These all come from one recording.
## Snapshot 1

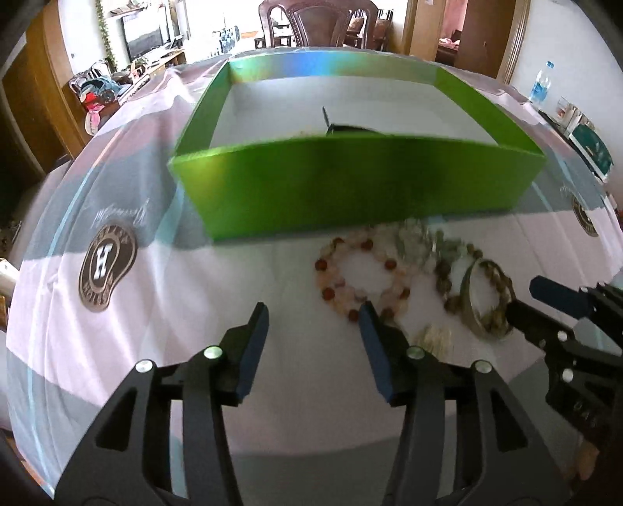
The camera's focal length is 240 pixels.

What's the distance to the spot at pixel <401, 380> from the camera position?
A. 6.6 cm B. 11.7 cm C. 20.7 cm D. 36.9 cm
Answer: A
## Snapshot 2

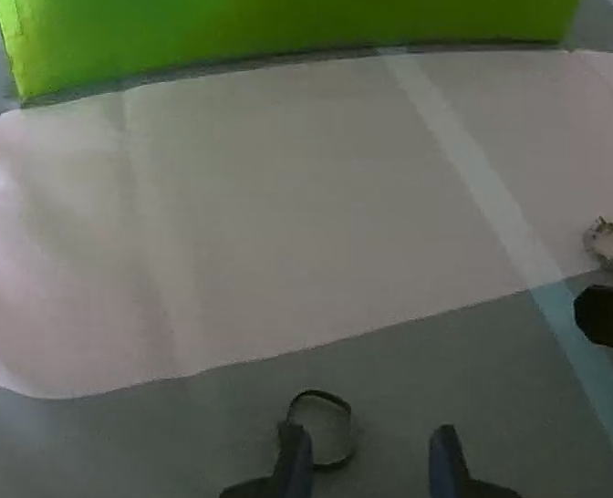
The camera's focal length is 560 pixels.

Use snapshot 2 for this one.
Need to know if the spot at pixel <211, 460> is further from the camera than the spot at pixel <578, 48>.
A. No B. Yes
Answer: A
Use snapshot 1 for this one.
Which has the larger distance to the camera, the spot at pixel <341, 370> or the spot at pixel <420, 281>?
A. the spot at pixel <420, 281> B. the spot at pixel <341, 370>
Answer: A
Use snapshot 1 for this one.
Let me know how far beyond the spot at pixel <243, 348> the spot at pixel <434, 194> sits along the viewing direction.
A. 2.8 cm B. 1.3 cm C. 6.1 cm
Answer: C
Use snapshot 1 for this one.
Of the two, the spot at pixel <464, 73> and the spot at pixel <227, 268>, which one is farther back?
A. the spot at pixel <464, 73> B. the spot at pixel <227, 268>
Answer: A
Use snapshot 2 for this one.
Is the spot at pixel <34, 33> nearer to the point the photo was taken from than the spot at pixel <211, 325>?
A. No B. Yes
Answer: A
